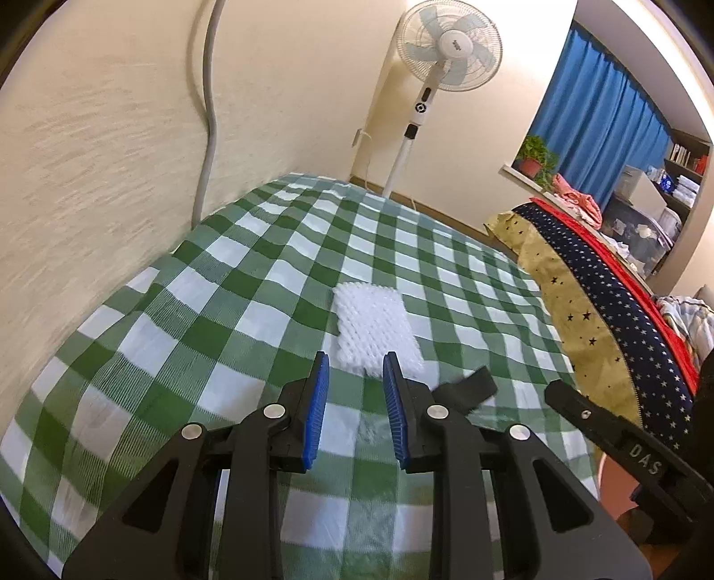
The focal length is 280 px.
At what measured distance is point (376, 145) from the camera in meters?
1.261

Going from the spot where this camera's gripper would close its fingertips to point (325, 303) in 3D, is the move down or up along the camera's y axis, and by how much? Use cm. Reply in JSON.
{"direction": "up", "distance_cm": 2.5}

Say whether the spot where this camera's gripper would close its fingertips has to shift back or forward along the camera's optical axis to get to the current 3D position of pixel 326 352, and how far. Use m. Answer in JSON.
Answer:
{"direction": "forward", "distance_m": 0.054}

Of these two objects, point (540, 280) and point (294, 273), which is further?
point (540, 280)

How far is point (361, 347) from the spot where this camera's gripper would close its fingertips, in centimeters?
5.7

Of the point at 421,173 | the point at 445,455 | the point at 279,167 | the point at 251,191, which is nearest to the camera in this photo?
the point at 445,455

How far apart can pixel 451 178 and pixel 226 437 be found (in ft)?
4.904

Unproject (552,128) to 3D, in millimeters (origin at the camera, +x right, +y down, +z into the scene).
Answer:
(1497, -1249, 1427)

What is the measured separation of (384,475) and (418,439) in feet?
0.288

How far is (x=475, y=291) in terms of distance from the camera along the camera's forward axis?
33.6cm

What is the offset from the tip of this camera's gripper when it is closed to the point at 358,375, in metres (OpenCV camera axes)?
(0.001, 0.022, 0.048)

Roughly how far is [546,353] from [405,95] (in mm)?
1318

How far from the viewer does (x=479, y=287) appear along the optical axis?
1.141 ft

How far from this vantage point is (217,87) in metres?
0.165

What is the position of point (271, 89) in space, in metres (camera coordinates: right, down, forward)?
(-0.102, -0.241, 0.251)

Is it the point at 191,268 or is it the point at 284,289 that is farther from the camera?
the point at 284,289

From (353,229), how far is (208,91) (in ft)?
0.782

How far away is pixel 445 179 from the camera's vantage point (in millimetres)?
1316

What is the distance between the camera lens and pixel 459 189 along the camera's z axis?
133.7 cm

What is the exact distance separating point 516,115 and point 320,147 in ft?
3.782

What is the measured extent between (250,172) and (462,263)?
12.64 inches

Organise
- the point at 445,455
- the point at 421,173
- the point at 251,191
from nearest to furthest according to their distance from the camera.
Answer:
the point at 445,455 → the point at 251,191 → the point at 421,173

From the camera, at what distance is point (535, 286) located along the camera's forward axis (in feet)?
1.315

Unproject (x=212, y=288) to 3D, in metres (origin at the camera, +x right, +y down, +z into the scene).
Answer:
(-0.105, -0.002, 0.180)

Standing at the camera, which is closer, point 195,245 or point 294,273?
point 195,245

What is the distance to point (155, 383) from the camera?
0.111 meters

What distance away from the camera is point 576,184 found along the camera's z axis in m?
1.594
